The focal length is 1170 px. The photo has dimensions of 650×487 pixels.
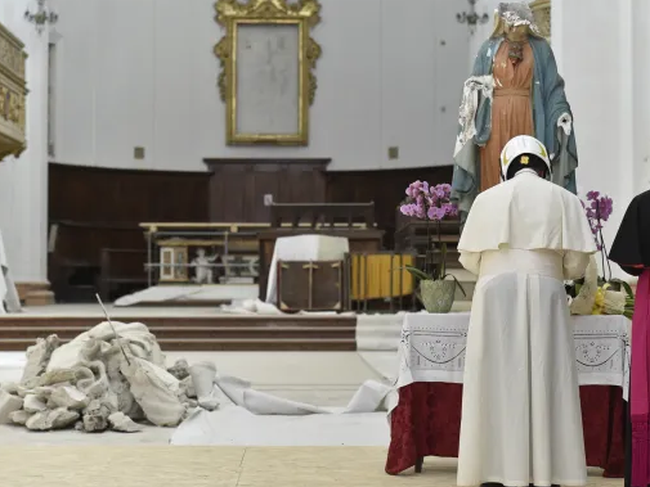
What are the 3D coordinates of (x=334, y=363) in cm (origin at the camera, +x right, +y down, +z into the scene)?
(10, 130, 1271)

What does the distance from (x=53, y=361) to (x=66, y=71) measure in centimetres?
1728

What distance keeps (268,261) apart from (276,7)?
9590mm

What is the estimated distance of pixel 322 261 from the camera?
52.9 ft

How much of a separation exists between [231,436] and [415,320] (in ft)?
6.43

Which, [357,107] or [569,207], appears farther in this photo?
[357,107]

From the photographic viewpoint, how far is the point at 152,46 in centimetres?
2546

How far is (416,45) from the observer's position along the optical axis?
24959 millimetres

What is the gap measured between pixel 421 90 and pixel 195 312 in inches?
378

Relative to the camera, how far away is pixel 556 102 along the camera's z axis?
6.86 meters

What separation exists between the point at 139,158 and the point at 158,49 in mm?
2434

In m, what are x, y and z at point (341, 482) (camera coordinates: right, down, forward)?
(0.08, 1.13, 5.52)

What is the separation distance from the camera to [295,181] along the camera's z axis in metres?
25.3

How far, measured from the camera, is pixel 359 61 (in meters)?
25.5

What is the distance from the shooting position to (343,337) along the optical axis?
14.8 meters

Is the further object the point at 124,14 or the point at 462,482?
the point at 124,14

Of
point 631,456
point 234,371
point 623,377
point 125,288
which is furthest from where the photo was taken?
point 125,288

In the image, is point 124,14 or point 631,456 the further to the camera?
point 124,14

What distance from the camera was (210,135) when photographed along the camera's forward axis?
25.7 meters

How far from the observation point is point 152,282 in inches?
935

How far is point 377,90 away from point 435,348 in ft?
65.5

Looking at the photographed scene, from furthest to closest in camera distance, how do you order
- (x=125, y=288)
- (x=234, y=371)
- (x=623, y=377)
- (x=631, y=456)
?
(x=125, y=288), (x=234, y=371), (x=623, y=377), (x=631, y=456)

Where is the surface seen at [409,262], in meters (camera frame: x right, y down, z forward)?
(1.18, 0.27, 16.22)
